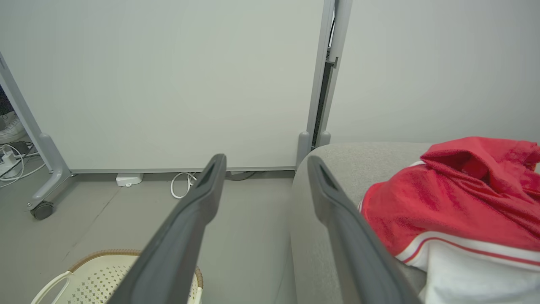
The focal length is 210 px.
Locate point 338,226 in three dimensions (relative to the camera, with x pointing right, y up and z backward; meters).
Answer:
(0.025, -0.027, -0.072)

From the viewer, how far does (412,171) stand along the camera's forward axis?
0.845 ft

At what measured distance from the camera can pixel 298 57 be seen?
0.62 metres

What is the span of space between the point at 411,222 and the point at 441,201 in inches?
1.57

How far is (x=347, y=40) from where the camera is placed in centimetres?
60.1

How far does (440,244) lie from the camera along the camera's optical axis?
21.0cm

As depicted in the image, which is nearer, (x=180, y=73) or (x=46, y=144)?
(x=180, y=73)

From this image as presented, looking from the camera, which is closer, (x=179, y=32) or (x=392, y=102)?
(x=179, y=32)

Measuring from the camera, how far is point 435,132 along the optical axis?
782mm

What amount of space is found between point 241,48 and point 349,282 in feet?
2.12

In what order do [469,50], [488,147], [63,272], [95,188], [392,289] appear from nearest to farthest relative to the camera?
[392,289] < [488,147] < [63,272] < [469,50] < [95,188]

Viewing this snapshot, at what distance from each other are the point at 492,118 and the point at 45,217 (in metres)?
1.70

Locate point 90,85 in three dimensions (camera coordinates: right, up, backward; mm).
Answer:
(-562, 206, -630)

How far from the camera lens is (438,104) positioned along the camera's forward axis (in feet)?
2.35

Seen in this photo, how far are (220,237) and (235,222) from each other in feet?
0.24

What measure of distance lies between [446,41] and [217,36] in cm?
68.7

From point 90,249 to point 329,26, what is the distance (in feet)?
3.19

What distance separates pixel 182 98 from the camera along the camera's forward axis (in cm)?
67.2

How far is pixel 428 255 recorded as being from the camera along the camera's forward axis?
217mm

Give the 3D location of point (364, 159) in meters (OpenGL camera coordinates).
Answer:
(0.195, -0.019, -0.416)

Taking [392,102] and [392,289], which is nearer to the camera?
[392,289]

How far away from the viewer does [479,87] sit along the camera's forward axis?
0.68 meters

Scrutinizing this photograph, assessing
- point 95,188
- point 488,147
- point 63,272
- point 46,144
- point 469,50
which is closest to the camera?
point 488,147
